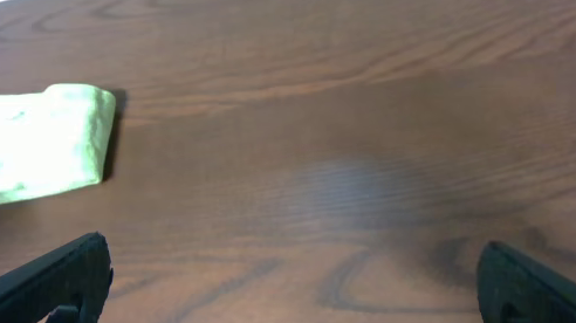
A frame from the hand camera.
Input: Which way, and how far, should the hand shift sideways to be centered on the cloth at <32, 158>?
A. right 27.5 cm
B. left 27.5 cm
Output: B. left 27.5 cm
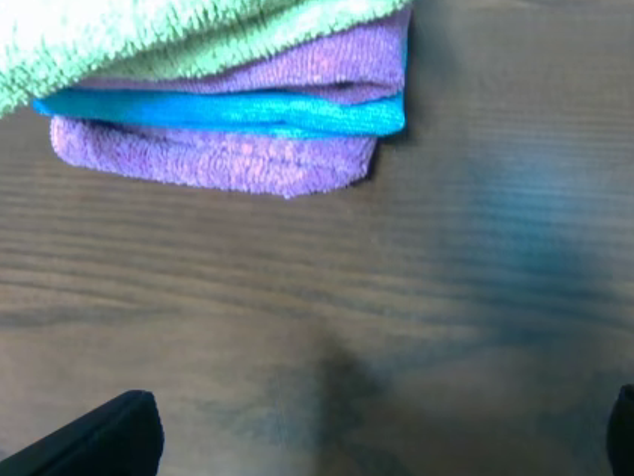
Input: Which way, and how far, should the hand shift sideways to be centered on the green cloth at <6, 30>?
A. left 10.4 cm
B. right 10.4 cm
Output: A. left 10.4 cm
